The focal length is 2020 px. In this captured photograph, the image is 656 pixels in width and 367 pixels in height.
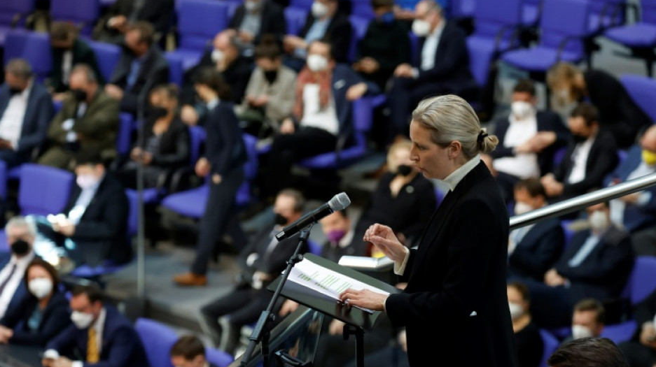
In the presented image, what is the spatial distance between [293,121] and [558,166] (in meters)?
2.40

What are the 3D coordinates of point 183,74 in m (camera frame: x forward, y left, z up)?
(15.73, 1.12, 0.85)

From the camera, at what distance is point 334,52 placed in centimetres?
1516

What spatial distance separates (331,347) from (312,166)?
273 inches

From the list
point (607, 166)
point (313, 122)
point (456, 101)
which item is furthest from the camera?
point (313, 122)

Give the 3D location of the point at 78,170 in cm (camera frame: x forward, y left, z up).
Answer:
(1213, 150, 8)

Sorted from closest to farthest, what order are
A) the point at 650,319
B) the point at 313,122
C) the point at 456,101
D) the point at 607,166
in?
the point at 456,101
the point at 650,319
the point at 607,166
the point at 313,122

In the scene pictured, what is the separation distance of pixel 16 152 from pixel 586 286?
5.48 m

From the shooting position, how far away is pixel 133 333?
1009 cm

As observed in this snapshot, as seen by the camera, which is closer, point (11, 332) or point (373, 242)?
point (373, 242)

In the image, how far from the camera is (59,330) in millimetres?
10852

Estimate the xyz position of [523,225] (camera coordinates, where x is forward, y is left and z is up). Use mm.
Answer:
(5711, -553, -119)

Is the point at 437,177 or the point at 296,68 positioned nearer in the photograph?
the point at 437,177

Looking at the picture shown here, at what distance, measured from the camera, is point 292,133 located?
1327 cm

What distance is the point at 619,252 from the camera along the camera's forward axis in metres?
9.94

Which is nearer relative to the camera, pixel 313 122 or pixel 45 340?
pixel 45 340

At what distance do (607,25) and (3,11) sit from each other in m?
5.75

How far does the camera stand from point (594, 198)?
18.2ft

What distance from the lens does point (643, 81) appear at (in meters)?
12.4

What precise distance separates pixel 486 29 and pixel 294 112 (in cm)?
259

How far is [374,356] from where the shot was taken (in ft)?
28.1

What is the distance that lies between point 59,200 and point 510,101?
15.0 feet

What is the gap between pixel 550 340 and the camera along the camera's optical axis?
8.95m
